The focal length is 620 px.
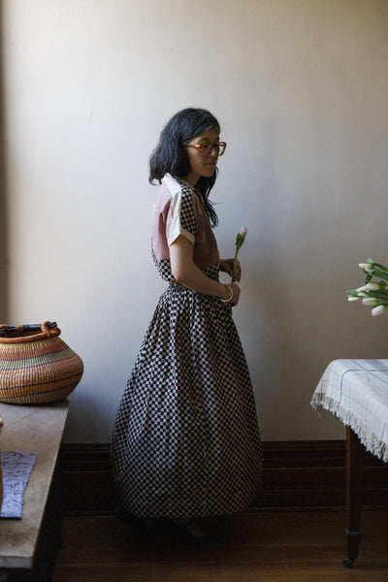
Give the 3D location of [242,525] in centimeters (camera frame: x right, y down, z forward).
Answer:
(20, 95, 251)

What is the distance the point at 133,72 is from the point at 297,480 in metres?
1.84

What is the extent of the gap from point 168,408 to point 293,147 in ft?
3.96

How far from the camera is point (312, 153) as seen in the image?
102 inches

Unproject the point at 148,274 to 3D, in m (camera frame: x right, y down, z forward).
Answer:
(-0.19, -0.07, 2.55)

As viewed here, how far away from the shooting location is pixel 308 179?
102 inches

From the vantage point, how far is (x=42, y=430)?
1.89 m

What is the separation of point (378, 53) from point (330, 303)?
105 cm

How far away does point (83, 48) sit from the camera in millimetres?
2459

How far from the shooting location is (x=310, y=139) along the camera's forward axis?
2.58 meters

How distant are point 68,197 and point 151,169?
419mm

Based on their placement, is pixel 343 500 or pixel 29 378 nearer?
pixel 29 378

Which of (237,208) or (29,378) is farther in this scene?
(237,208)

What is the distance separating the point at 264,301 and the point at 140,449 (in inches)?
33.3

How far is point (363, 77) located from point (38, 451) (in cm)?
195

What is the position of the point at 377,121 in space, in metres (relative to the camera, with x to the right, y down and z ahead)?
(0.77, -0.71, 2.59)

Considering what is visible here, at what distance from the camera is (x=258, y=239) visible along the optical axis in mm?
2602

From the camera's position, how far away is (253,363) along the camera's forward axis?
2.64 meters

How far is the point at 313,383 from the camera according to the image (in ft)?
8.73

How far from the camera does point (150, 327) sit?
2.26 meters

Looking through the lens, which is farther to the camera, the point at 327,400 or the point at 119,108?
the point at 119,108
